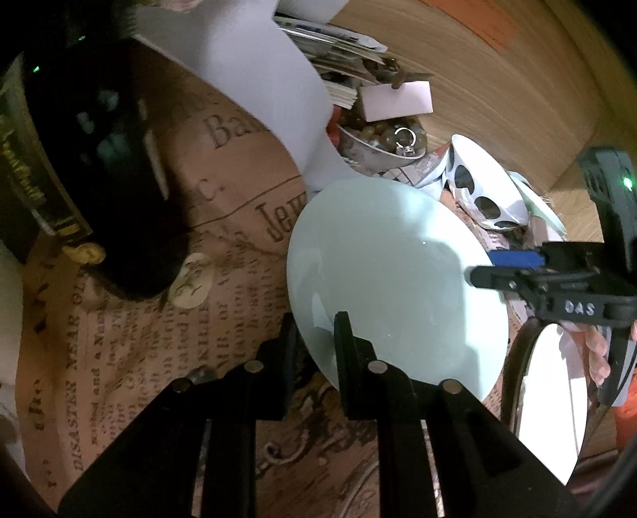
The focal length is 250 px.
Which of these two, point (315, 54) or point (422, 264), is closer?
point (315, 54)

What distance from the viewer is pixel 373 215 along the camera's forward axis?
0.180 m

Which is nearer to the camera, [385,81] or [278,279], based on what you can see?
[278,279]

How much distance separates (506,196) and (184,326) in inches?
15.38

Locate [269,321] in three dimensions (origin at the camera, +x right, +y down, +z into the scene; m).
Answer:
(-0.027, 0.036, 0.129)

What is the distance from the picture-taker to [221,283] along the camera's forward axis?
0.433ft

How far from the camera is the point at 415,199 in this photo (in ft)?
0.635

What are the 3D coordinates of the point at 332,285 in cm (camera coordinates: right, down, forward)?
(0.9, 1.7, 14.4)

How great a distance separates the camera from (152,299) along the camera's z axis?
122 millimetres

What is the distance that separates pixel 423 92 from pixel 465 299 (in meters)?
0.187

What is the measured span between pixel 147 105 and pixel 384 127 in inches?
7.61

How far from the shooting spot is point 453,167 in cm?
23.0

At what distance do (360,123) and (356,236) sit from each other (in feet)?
0.363

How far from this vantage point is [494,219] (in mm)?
215

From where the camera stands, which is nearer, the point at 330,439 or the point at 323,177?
the point at 330,439

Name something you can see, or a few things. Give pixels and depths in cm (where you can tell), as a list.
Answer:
- pale green plate (394, 275): 16.5 cm
- dark bottle (100, 159)
- white sheet (271, 92): 10.6 cm
- white plate (553, 403)

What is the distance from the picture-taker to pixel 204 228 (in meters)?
0.138

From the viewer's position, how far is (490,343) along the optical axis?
0.476 feet
